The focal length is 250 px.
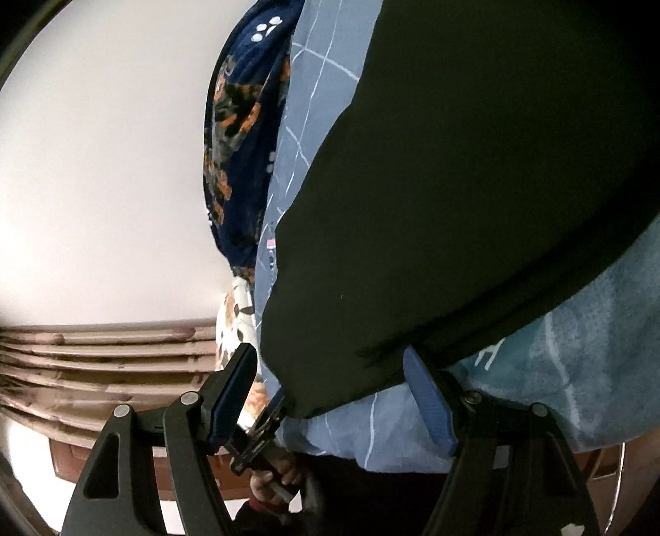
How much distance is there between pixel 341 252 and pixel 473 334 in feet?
0.35

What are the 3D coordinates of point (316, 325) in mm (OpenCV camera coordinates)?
(-11, 40, 221)

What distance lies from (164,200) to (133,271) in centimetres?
40.7

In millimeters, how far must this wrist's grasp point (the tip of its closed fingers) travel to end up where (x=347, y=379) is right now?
59

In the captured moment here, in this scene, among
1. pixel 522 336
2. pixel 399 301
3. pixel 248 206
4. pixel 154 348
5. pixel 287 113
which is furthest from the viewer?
pixel 154 348

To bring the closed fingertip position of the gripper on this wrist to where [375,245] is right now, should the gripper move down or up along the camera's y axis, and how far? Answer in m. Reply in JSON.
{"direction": "up", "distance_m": 0.055}

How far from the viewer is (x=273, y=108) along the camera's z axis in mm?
374

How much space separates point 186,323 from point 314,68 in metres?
1.36

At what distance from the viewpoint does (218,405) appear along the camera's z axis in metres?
0.07

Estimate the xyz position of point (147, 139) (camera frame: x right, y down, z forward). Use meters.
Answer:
(-0.481, -0.371, 0.463)

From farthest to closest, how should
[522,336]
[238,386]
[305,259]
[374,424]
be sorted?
[305,259], [374,424], [238,386], [522,336]

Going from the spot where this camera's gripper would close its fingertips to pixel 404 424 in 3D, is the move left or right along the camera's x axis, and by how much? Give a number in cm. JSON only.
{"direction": "right", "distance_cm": 4.0}

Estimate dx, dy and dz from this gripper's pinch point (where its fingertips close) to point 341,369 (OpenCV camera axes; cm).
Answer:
(0.8, 3.1, 5.2)

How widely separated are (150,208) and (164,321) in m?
0.78

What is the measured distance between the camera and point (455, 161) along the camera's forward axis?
0.255 ft

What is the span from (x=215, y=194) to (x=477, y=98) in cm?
62.2

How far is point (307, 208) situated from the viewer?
0.722 ft

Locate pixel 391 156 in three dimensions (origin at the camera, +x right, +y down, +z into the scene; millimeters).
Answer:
(30, -61, 111)

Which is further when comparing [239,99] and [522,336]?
[239,99]

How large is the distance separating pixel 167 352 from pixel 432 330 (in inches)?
52.90

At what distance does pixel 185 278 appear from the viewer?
96.1 cm

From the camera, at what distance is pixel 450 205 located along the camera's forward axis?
3.30 inches

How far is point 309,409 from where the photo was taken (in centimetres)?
25.8

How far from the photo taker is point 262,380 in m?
0.77

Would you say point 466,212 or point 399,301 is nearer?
point 466,212

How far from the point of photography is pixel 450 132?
0.249 feet

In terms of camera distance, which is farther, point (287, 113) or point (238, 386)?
point (287, 113)
